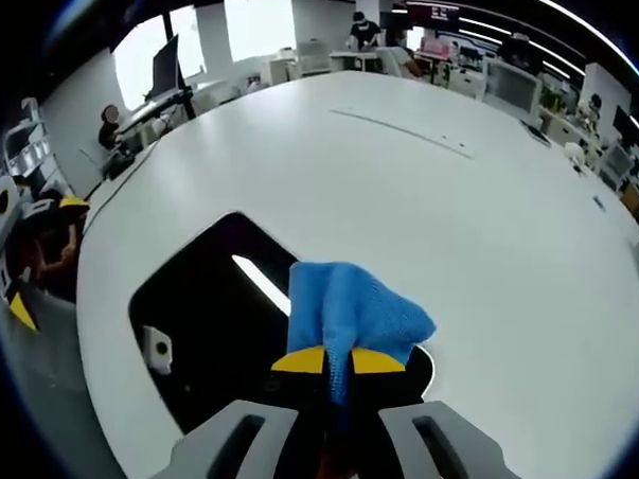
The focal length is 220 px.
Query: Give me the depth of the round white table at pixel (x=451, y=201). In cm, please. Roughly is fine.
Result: 21 cm
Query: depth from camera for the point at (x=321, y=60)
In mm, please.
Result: 2665 mm
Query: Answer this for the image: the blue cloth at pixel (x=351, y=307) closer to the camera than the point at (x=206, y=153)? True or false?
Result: True
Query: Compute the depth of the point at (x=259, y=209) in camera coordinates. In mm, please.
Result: 225 mm
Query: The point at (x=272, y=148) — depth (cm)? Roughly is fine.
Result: 31 cm
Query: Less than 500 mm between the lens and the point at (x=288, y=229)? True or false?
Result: True
